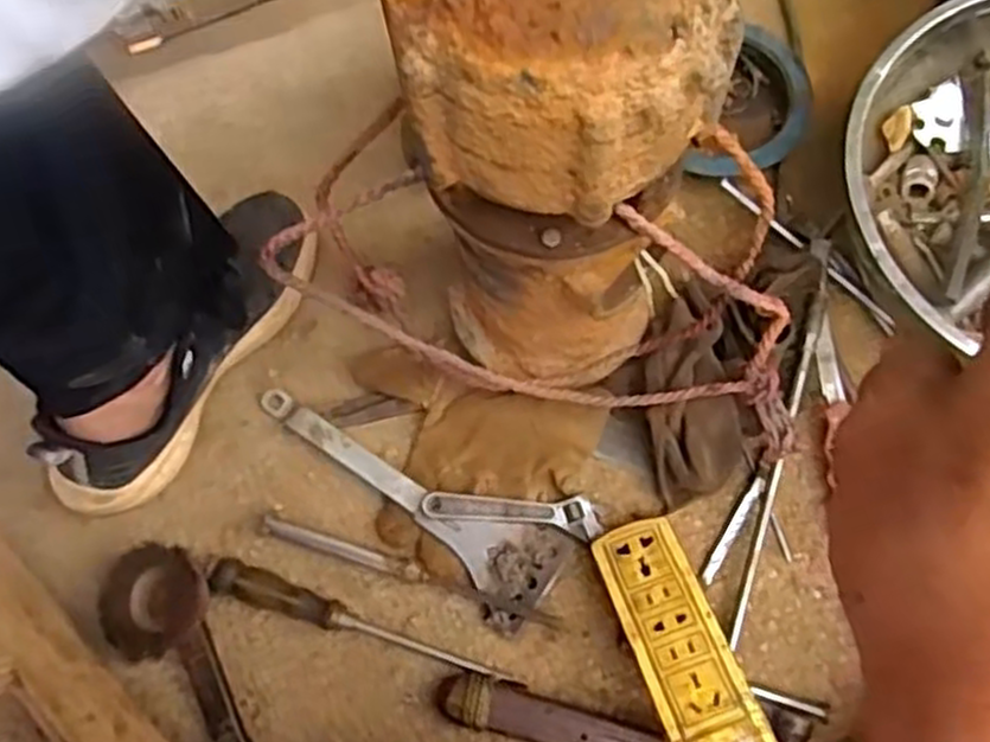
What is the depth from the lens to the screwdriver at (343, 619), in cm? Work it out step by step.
Edge pixels: (206, 578), (521, 683)
True size across the line of sight ~ 24.0 cm
Size in pixels = sqrt((521 - 206)**2 + (683 - 578)**2) = 332 px
Focal length ~ 910 px
Distance = focal length * true size / size in pixels = 910 * 24.0 / 332 = 65.8 cm
